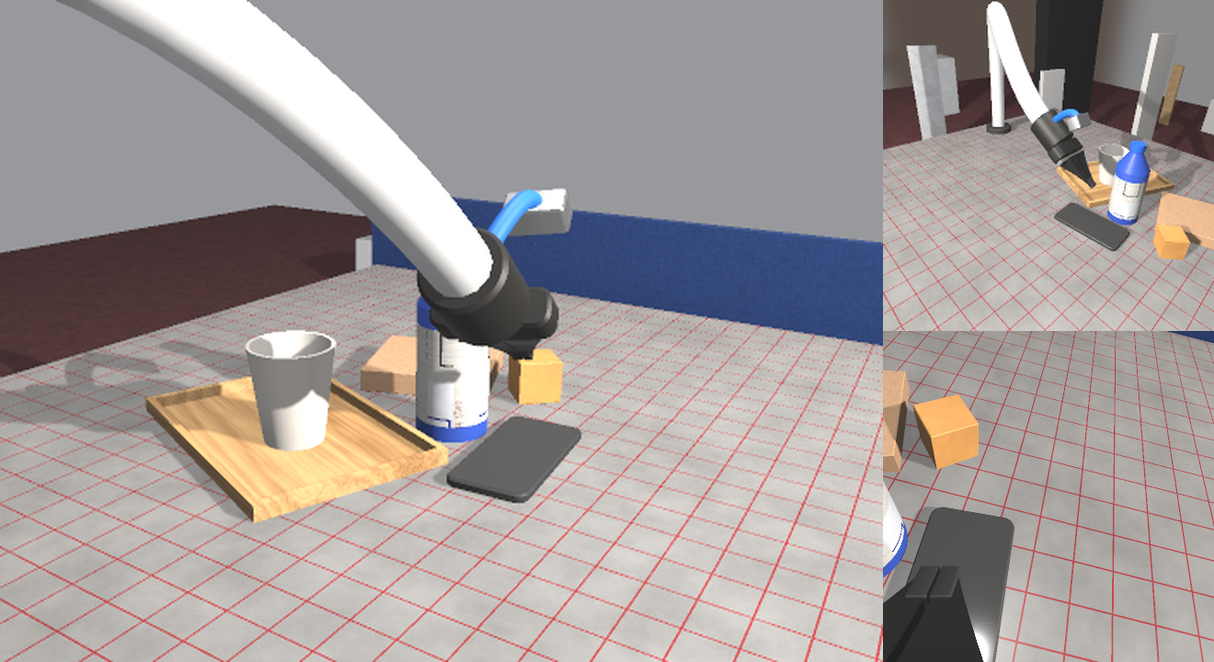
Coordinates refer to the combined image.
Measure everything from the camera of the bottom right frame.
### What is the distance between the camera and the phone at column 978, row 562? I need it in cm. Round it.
20 centimeters

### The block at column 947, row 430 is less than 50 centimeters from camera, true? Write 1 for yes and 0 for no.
1

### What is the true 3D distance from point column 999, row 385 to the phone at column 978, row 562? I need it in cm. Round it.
24 centimeters

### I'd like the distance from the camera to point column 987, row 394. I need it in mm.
320 millimeters

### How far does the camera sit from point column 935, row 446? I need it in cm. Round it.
22 centimeters

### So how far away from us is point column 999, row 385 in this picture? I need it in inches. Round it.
13 inches

